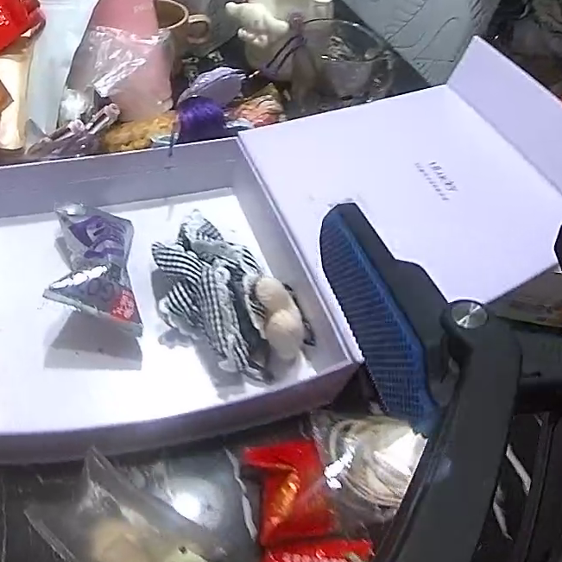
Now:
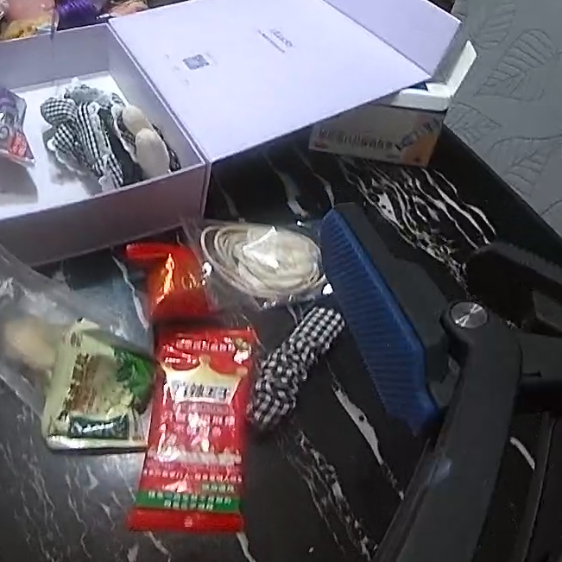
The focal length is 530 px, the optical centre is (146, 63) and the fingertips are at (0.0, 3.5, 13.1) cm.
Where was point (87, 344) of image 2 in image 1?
out of view
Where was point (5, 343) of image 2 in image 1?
[92, 555]
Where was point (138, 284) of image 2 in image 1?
[250, 483]
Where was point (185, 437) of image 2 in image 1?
out of view
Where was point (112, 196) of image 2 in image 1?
[238, 401]
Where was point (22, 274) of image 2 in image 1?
[119, 486]
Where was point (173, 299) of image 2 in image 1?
[291, 523]
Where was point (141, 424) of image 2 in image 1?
out of view
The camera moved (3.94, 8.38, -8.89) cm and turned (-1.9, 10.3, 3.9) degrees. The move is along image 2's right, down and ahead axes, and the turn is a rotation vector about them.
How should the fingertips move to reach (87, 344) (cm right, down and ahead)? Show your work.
Same point in image 1: out of view, so can't triangulate
Estimated depth ~ 26.5 cm
Right of the camera ~ -3.3 cm
Down from the camera ~ 15.7 cm
Offset = (right, down, depth) - fingertips = (-3.3, 15.7, 26.5) - (0.0, 3.5, 13.1) = (-3.3, 12.2, 13.4) cm
Between the fingers? no
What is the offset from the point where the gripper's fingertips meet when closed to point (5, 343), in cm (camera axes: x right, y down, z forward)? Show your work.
Same point in image 1: (92, 555)
Lens distortion: too large to triangulate
Estimated depth ~ 27.2 cm
Right of the camera ~ -8.3 cm
Down from the camera ~ 16.4 cm
Offset = (right, down, depth) - fingertips = (-8.3, 16.4, 27.2) - (0.0, 3.5, 13.1) = (-8.3, 12.9, 14.1) cm
Between the fingers? no
